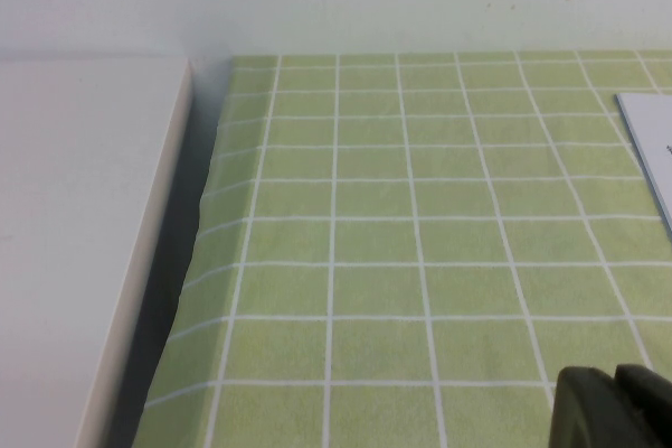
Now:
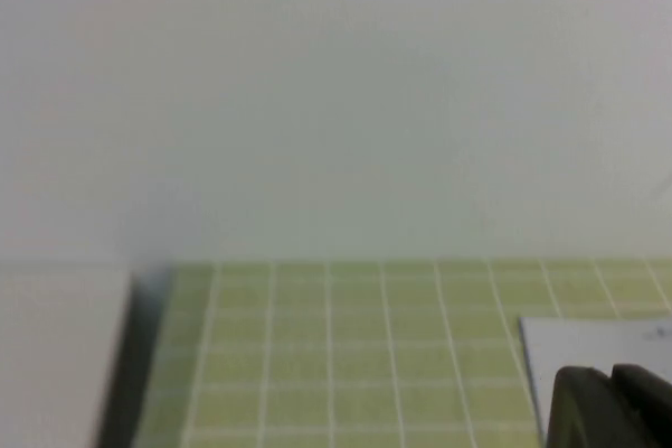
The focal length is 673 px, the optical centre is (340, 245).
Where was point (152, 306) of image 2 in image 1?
[210, 110]
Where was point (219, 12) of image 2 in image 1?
out of view
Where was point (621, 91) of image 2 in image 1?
out of view
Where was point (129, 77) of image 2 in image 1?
out of view
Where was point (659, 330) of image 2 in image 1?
out of view
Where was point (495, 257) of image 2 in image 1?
[583, 47]
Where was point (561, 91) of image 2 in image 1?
out of view
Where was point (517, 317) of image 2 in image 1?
[612, 93]
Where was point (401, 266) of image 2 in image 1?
[479, 55]
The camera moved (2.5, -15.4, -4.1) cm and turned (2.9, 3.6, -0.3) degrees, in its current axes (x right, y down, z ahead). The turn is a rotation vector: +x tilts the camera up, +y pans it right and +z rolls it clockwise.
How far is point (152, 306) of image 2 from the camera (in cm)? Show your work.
Same point in image 1: (210, 110)
Lens distortion: small
Corrected for the turn = (210, 110) rotated by (-2.9, -3.6, 0.3) degrees = (168, 143)
Disparity in y = 143 - 306 = -163 px
Pixels from centre = 143 - 245 = -102 px
Depth = (focal length · move down - pixels from centre · move ahead) / disparity = (673 · (-15.4) - (-102) · (-4.1)) / (-163) = (-10364.2 - 418.2) / (-163) = -10782.4 / (-163) = 66.1 cm
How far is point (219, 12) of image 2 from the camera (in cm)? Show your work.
Same point in image 1: out of view, so can't triangulate
Estimated depth ≈ 49.0 cm
